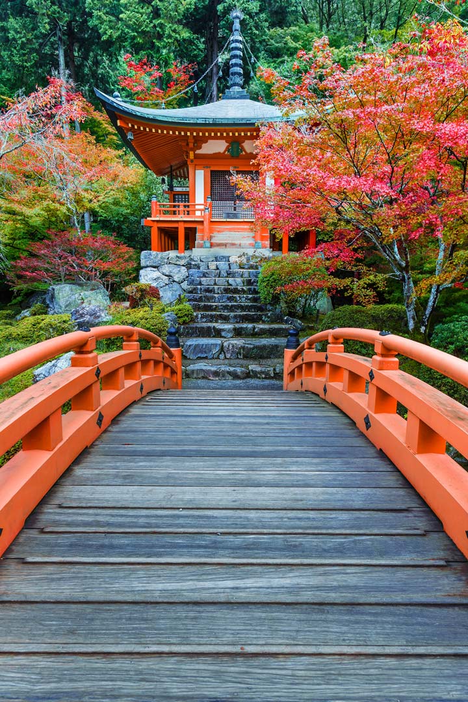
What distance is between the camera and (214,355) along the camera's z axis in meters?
7.98

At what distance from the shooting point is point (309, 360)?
15.9 ft

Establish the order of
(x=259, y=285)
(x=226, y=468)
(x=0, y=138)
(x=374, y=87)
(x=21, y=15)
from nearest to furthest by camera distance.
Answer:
(x=226, y=468) < (x=374, y=87) < (x=0, y=138) < (x=259, y=285) < (x=21, y=15)

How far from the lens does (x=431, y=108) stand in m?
5.20

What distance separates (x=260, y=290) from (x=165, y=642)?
9029 millimetres

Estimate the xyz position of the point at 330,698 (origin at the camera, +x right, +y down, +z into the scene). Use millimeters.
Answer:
(258, 929, 1050)

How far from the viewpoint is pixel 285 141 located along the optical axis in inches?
247

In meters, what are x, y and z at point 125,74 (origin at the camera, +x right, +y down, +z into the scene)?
(-5.33, -13.63, 19.36)

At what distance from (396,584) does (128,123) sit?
13.5 meters

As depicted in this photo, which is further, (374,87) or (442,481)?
(374,87)

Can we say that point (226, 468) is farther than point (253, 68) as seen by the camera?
No

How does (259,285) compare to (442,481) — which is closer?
(442,481)

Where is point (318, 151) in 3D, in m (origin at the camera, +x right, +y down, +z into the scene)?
(1.33, -3.13, 6.15)

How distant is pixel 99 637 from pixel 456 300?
344 inches

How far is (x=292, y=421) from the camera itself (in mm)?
3230

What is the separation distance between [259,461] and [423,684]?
1.37m

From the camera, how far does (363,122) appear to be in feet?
17.3

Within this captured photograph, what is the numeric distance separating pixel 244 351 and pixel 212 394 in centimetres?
271

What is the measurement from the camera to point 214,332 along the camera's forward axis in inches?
341

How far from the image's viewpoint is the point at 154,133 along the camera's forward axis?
12742 mm

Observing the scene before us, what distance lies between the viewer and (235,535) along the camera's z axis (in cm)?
167

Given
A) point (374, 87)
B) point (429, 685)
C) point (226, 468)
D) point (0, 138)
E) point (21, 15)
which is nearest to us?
point (429, 685)

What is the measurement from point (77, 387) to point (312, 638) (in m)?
1.83
